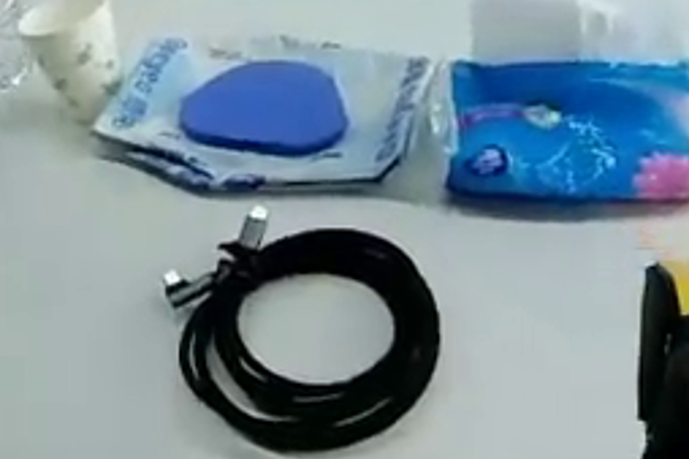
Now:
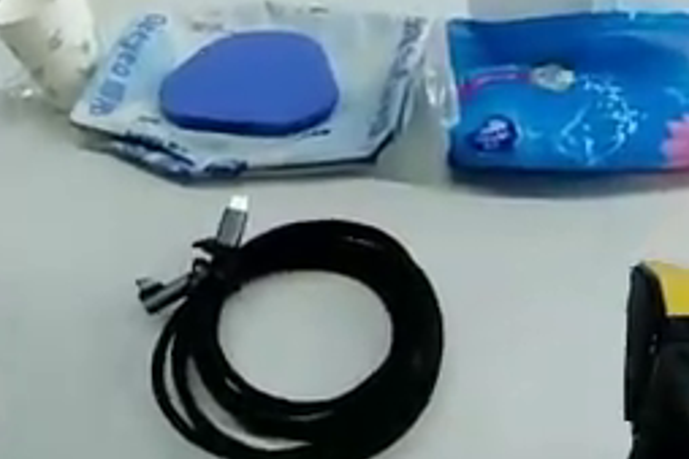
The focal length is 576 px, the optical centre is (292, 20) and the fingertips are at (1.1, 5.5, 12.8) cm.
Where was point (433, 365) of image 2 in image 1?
[431, 357]
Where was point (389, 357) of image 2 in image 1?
[391, 349]
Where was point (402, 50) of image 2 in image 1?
[408, 86]
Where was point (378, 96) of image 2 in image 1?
[385, 125]
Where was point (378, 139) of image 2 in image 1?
[385, 163]
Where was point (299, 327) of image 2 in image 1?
[311, 321]
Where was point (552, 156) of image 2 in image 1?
[538, 183]
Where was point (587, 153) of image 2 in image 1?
[568, 182]
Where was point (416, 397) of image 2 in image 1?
[415, 384]
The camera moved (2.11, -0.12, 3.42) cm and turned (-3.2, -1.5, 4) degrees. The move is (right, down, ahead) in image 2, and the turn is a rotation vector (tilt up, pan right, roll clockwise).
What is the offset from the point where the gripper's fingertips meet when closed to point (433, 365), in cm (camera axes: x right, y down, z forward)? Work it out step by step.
In image 1: (431, 357)
Lens distortion: noticeable, but triangulation still works here
With the camera's turn undone = (431, 357) rotated by (3.2, 1.5, -4) degrees = (464, 307)
Parallax in y = 307 - 365 = -58 px
Pixels from centre = 307 - 20 = 287 px
Depth = (focal length * move down - pixels from centre * move ahead) / parallax = (576 * (-0.12) - 287 * 3.42) / (-58) = (-69.12 - 981.54) / (-58) = -1050.66 / (-58) = 18.1 cm
Right of the camera: about 5.2 cm
Down from the camera: about 12.8 cm
Offset = (right, down, depth) - fingertips = (5.2, 12.8, 18.1) - (1.1, 5.5, 12.8) = (4.1, 7.3, 5.3) cm
Is that point where the fingertips would close? no
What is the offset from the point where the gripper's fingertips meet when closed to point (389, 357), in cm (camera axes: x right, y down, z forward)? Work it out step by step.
In image 1: (391, 349)
Lens distortion: noticeable, but triangulation still works here
With the camera's turn undone = (391, 349) rotated by (3.2, 1.5, -4) degrees = (425, 301)
Parallax in y = 301 - 357 = -56 px
Pixels from centre = 301 - 20 = 281 px
Depth = (focal length * move down - pixels from centre * move ahead) / parallax = (576 * (-0.12) - 281 * 3.42) / (-56) = (-69.12 - 961.02) / (-56) = -1030.14 / (-56) = 18.4 cm
Right of the camera: about 3.6 cm
Down from the camera: about 12.4 cm
Offset = (right, down, depth) - fingertips = (3.6, 12.4, 18.4) - (1.1, 5.5, 12.8) = (2.5, 6.9, 5.6) cm
Is that point where the fingertips would close? no
